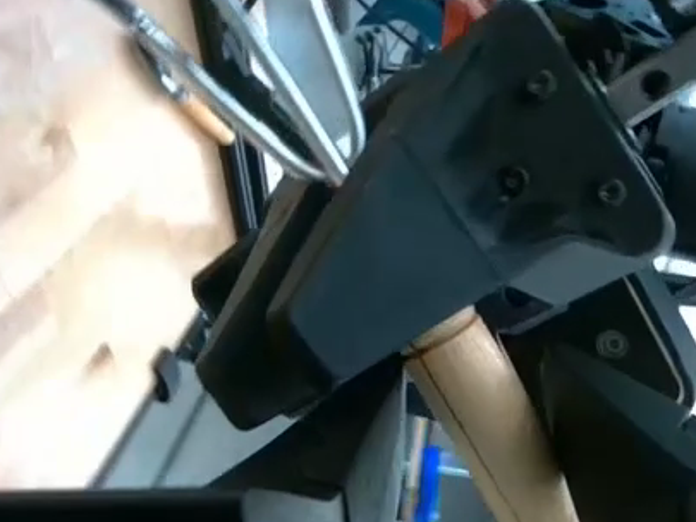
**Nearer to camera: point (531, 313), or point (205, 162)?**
Point (531, 313)

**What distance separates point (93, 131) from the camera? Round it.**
17 inches

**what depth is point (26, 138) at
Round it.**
15 inches

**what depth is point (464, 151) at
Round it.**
4 inches

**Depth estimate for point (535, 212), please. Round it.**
4 inches

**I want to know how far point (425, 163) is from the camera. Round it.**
4 inches

